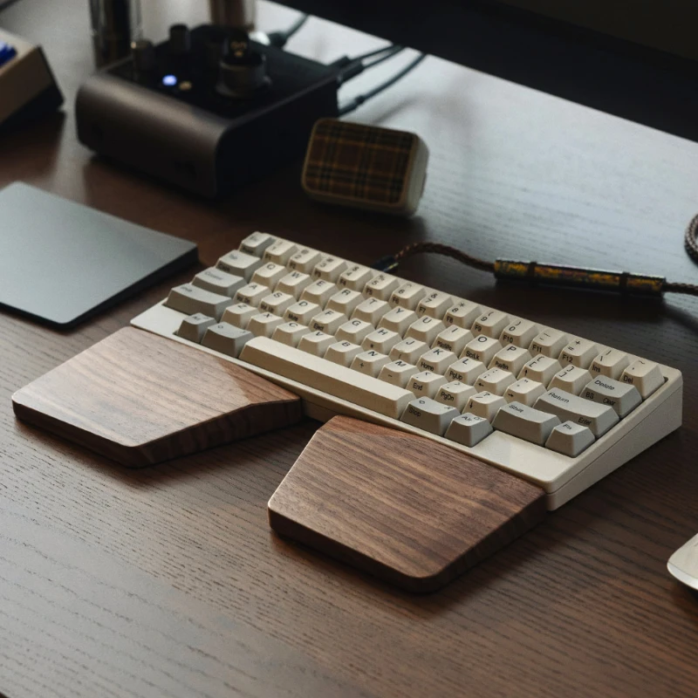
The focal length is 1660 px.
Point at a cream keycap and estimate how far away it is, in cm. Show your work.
Location: (327, 377)
Endpoints: (245, 345), (406, 407)
Span in pixels = √((406 − 245)² + (407 − 345)²) = 173 px
Actual span ≈ 9.7 cm
Distance = focal length × actual span / span in pixels = 1660 × 9.7 / 173 = 93.1 cm
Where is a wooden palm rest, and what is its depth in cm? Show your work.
Location: (153, 400)
Endpoints: (12, 398), (300, 406)
Span in pixels = √((300 − 12)² + (406 − 398)²) = 288 px
Actual span ≈ 16.2 cm
Distance = focal length × actual span / span in pixels = 1660 × 16.2 / 288 = 93.4 cm
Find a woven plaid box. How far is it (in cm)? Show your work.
Location: (365, 167)
Endpoints: (305, 155), (425, 178)
Span in pixels = √((425 − 305)² + (178 − 155)²) = 122 px
Actual span ≈ 8.2 cm
Distance = focal length × actual span / span in pixels = 1660 × 8.2 / 122 = 111.6 cm
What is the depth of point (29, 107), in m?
1.259
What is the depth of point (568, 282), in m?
1.043
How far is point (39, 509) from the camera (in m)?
0.879
